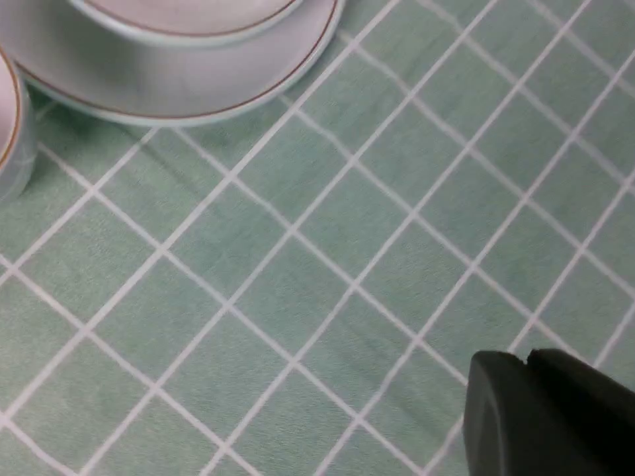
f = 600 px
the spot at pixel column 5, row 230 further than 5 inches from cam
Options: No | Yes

Yes

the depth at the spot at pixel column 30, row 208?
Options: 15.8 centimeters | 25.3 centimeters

25.3 centimeters

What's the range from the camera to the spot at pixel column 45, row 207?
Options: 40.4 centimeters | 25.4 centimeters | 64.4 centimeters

25.4 centimeters

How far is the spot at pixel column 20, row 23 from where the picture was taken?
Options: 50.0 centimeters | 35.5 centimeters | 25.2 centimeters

25.2 centimeters

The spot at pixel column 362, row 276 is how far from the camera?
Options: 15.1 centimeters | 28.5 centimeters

28.5 centimeters

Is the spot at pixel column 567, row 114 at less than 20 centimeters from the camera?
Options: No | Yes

No

